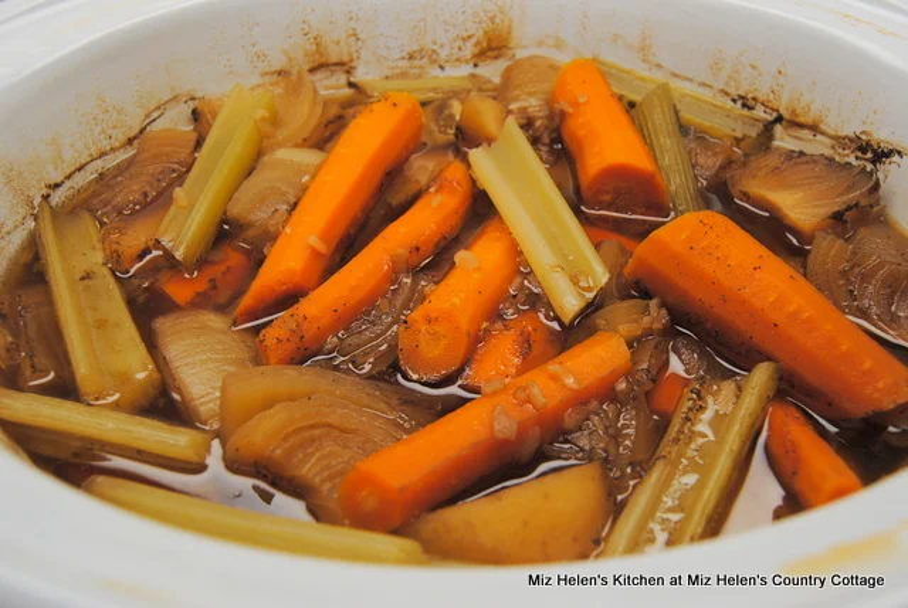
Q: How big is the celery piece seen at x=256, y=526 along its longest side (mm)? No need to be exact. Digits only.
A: 85
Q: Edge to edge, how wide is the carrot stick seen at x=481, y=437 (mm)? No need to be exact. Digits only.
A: 18
